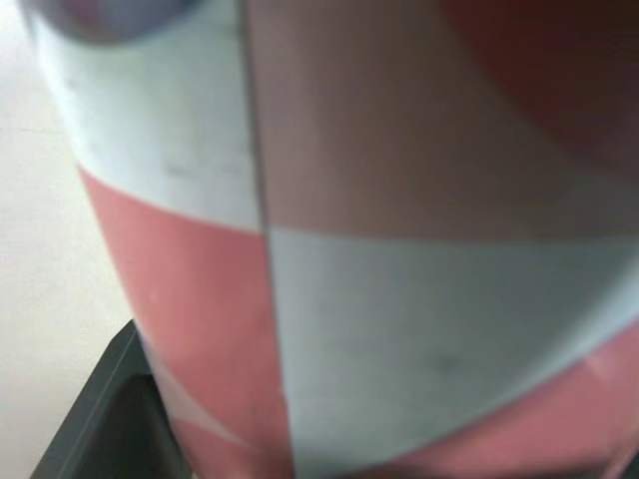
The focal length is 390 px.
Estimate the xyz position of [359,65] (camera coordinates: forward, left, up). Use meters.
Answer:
(0.034, -0.003, 0.015)

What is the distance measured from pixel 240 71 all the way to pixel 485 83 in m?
0.023

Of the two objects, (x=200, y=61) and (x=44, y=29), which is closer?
(x=200, y=61)

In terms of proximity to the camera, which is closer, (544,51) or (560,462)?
(544,51)

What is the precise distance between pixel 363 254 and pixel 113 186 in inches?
1.45

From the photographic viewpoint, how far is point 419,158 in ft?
0.109

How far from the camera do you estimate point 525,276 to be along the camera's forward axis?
0.035 m

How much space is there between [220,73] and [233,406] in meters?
0.059

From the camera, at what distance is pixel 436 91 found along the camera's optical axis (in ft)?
0.106

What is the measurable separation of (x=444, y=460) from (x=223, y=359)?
47 millimetres

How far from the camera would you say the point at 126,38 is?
41 mm

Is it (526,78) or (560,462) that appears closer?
(526,78)

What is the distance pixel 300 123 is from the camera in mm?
35

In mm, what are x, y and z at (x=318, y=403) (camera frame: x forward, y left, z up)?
(67, 0, -28)

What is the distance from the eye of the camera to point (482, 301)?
1.42 inches

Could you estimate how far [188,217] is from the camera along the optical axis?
0.040 metres

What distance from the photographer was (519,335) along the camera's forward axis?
0.127 feet

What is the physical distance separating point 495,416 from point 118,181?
2.27 inches

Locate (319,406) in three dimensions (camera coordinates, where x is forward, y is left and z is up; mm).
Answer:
(68, 0, -29)

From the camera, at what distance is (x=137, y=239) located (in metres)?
0.045

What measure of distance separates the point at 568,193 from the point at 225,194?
0.032 meters
